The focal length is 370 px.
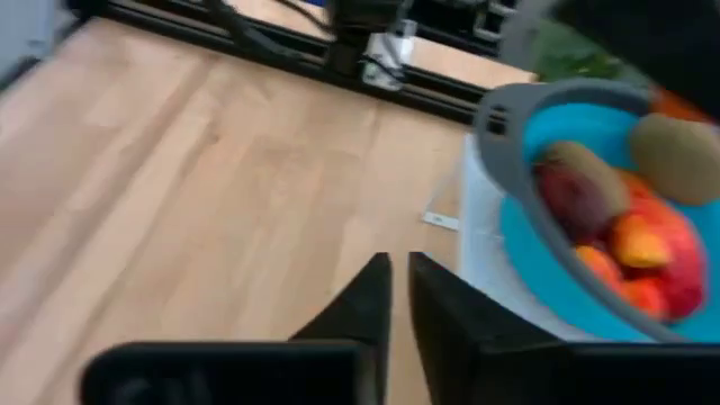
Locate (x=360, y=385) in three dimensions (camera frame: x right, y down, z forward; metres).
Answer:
(0.000, 0.021, 0.042)

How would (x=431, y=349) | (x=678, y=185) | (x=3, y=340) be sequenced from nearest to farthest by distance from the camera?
(x=431, y=349) < (x=678, y=185) < (x=3, y=340)

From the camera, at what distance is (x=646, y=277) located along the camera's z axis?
8.64 inches

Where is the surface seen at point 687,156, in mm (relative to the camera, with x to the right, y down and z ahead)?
(214, -31, 237)

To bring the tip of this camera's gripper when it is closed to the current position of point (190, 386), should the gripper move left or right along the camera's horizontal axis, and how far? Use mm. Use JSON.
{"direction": "left", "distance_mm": 27}

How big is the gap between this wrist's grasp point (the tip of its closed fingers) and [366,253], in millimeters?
292

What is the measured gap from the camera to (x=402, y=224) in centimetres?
42.9

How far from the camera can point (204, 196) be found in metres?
0.397

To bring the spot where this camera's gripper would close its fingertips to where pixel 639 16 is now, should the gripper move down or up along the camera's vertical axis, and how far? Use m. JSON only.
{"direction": "up", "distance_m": 0.089}

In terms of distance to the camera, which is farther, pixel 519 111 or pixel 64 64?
pixel 64 64

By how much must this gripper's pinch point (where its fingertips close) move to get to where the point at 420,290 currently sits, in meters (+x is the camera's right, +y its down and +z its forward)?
(0.004, 0.003, -0.017)

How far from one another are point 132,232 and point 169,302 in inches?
3.36

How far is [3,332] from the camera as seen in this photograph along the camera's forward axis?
0.295 meters

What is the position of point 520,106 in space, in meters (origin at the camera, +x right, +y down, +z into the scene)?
(0.101, -0.063, 0.231)

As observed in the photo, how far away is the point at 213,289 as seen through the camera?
1.137 feet

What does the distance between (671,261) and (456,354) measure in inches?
9.13

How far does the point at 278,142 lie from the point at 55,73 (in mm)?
287

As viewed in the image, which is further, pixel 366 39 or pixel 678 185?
pixel 366 39

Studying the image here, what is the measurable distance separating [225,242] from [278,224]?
57mm

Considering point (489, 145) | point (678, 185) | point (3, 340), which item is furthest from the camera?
point (3, 340)

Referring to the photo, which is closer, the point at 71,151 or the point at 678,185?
the point at 678,185

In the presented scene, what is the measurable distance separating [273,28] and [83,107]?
27.4 cm

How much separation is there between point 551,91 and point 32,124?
52.0cm

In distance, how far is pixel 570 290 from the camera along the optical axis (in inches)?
7.97

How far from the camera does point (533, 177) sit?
224 millimetres

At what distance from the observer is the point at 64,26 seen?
0.481 metres

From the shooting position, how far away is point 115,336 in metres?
0.309
